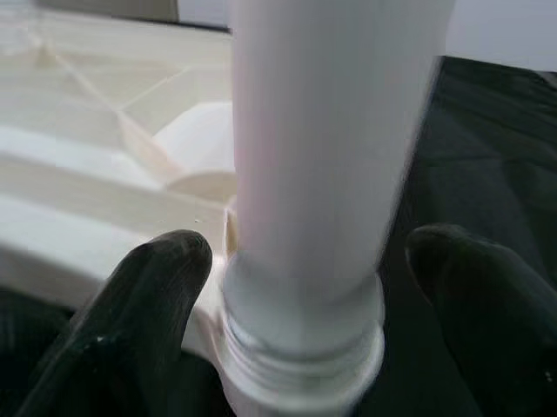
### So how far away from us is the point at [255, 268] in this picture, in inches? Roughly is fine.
3

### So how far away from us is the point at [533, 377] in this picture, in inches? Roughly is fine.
2

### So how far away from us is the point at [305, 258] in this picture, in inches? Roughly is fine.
3

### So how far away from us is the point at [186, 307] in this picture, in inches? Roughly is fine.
3

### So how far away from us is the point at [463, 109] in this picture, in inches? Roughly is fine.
16

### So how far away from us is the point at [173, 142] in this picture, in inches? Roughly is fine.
10

